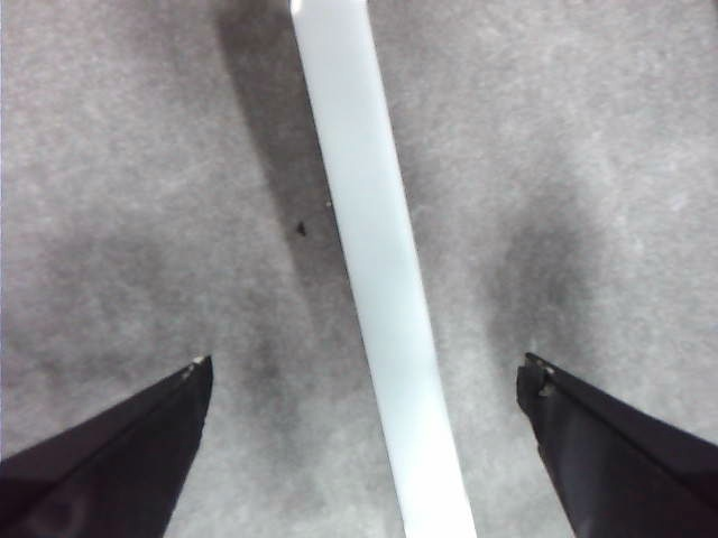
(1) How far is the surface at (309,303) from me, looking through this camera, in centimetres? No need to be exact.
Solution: 15 centimetres
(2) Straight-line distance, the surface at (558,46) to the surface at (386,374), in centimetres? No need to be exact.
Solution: 12 centimetres
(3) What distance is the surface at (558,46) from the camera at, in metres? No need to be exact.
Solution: 0.16 metres
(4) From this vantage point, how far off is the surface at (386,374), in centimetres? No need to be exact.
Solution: 13 centimetres
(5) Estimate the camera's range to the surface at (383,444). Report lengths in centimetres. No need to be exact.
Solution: 15 centimetres
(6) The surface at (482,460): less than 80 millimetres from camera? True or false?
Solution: false
